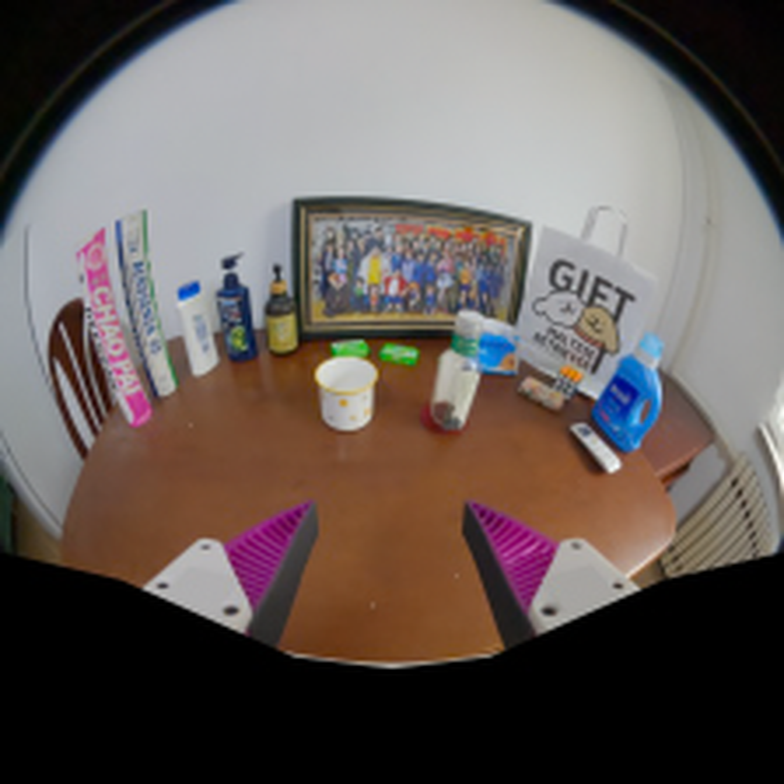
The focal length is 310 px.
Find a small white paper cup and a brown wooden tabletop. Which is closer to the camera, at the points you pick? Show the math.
Small white paper cup: at (344, 393), depth ≈ 43.8 cm
Brown wooden tabletop: at (369, 509), depth ≈ 38.5 cm
Comparison: 38.5 < 43.8
Answer: brown wooden tabletop
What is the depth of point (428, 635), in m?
0.252
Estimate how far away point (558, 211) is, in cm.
68.5
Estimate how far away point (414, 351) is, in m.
0.674
